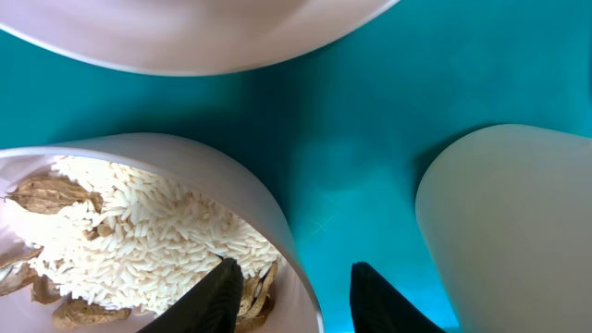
Q: Along the hand's own axes, what displacement gets it to the bowl at (151, 158)?
A: Go 0.032 metres left, 0.044 metres up and 0.008 metres back.
